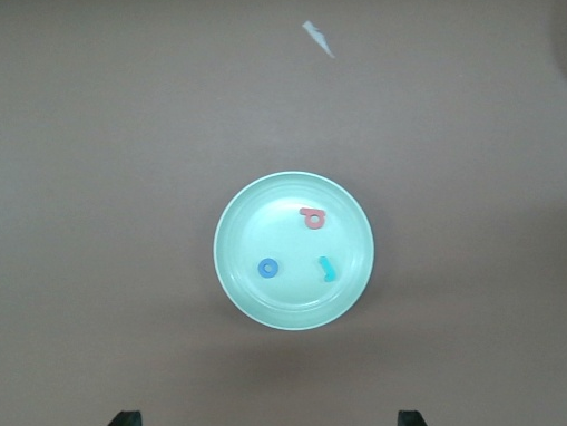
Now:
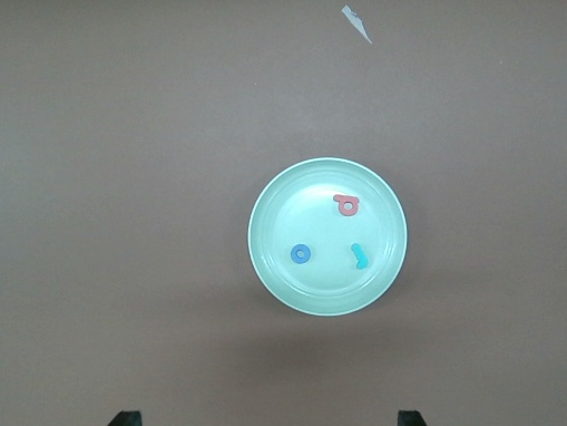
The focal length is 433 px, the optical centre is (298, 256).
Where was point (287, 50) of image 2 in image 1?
[250, 65]
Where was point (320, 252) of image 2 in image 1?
[288, 266]
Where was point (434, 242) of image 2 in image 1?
[402, 253]
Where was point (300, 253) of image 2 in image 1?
[267, 267]
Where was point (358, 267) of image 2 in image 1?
[326, 280]
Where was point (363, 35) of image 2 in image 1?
[325, 49]
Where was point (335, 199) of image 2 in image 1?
[302, 212]
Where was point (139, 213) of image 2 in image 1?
[103, 230]
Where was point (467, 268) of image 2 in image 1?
[434, 278]
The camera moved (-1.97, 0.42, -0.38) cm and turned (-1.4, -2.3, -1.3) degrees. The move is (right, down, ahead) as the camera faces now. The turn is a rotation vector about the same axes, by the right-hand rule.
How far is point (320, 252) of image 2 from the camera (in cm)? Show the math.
Same point in image 1: (288, 266)
Lens distortion: small
Without the rotation = (288, 266) rotated by (1.4, 2.3, 1.3) degrees = (305, 255)
Shift in x = 305 − 320 = -15 px
Pixels from centre = 305 − 298 = 7 px
Depth = (focal length × move right − pixels from centre × move ahead) ÷ shift = (433 × (-1.97) − 7 × (-0.38)) ÷ (-15) = (-853.01 − (-2.66)) ÷ (-15) = -850.35 ÷ (-15) = 56.7 cm
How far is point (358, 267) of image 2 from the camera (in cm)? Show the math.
Same point in image 1: (326, 280)
Lens distortion: small
Without the rotation = (326, 280) rotated by (1.4, 2.3, 1.3) degrees = (343, 270)
Shift in x = 343 − 358 = -15 px
Pixels from centre = 343 − 298 = 45 px
Depth = (focal length × move right − pixels from centre × move ahead) ÷ shift = (433 × (-1.97) − 45 × (-0.38)) ÷ (-15) = (-853.01 − (-17.1)) ÷ (-15) = -835.91 ÷ (-15) = 55.7 cm
